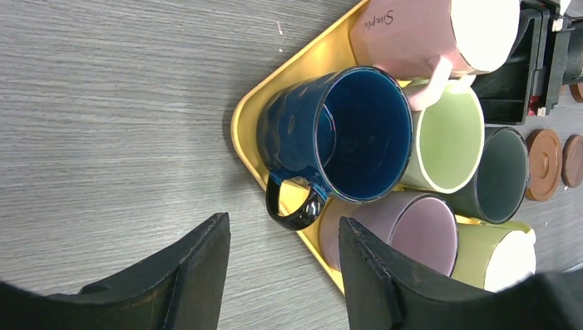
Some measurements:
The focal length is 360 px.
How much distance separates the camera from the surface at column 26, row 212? around 21.0 centimeters
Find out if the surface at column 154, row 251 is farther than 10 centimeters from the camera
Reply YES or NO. YES
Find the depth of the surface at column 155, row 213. around 25.0 centimeters
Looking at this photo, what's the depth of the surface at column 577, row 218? around 64.5 centimeters
